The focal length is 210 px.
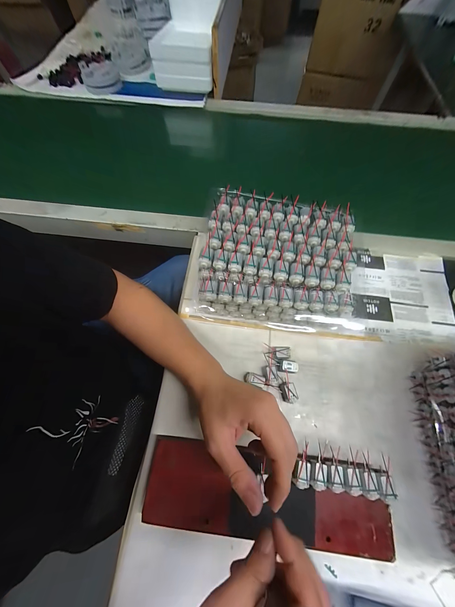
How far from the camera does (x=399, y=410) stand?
12.56 inches

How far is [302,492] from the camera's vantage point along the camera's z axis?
25.3 cm

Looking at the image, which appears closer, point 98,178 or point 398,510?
point 398,510

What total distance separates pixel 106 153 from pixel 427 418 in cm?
112.4

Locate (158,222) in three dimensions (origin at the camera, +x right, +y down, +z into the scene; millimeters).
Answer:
(-144, -167, 443)

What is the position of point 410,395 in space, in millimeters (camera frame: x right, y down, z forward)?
(279, 140, 326)

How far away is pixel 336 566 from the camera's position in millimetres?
254

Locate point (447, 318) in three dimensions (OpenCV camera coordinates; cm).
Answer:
(39.1, 2.6, 38.0)

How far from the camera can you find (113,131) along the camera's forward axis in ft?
2.333

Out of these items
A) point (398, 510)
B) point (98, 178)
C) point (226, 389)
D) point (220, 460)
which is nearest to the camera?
point (220, 460)

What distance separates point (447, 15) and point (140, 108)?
1379 millimetres

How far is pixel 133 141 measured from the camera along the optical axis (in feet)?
2.406

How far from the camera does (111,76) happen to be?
57.9 centimetres

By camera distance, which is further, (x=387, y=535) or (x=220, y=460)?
(x=387, y=535)

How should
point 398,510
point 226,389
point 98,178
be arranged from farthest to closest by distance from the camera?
point 98,178
point 398,510
point 226,389

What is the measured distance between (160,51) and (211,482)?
3.033 ft

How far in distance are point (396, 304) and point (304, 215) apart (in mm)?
238

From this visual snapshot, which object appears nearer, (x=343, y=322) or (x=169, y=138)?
(x=343, y=322)

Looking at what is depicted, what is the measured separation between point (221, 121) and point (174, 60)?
6.66 inches

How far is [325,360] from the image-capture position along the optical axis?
0.347 m

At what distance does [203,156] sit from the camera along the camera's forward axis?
0.769m

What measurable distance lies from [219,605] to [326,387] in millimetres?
255

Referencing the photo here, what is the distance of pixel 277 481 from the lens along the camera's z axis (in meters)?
0.189
